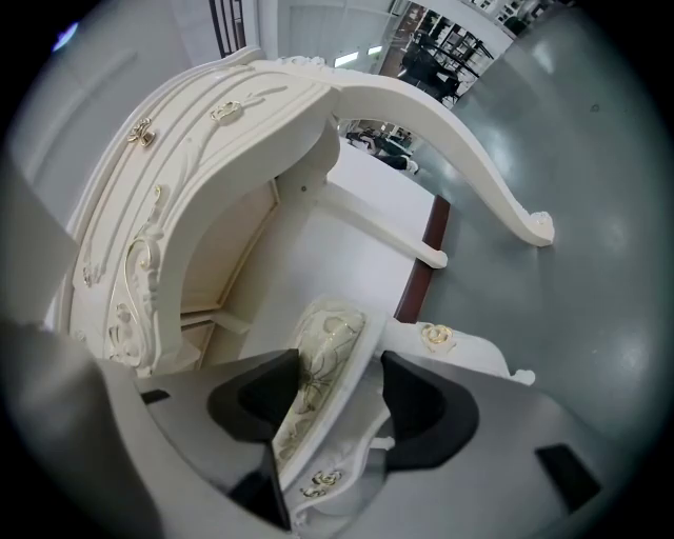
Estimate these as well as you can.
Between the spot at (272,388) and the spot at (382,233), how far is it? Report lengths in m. 0.529 m
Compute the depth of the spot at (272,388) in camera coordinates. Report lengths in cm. 6.3 cm
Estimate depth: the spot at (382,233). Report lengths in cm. 52.4 cm
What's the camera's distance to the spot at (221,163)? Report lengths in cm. 9.0 cm
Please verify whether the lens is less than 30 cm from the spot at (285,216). No
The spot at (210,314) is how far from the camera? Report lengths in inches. 11.7 in
